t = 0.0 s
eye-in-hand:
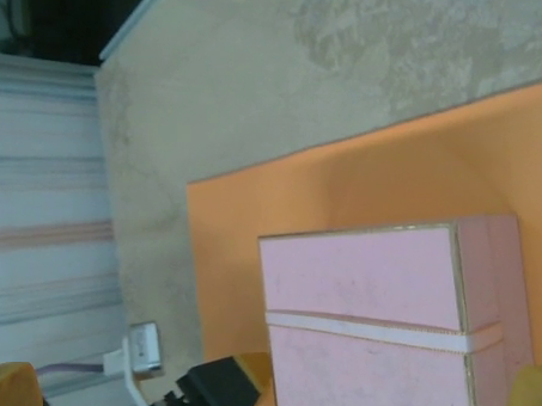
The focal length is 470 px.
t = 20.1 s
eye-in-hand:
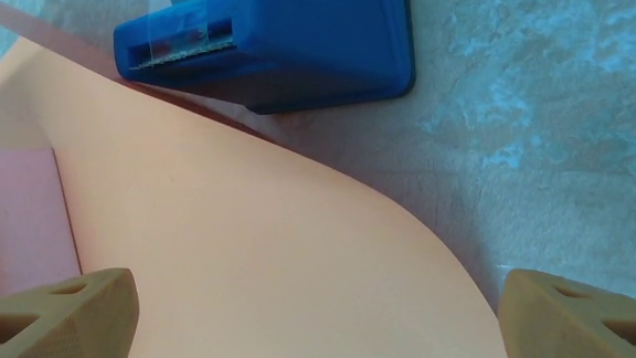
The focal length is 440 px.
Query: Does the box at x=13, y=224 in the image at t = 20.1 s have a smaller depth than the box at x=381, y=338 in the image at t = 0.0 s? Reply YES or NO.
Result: YES.
